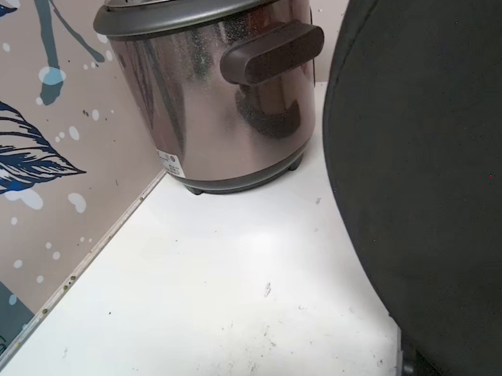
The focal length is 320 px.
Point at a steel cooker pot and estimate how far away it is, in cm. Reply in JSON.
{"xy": [215, 38], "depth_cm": 23.6}
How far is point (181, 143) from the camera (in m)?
0.301
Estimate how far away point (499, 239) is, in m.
0.124
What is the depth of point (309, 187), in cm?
33.9
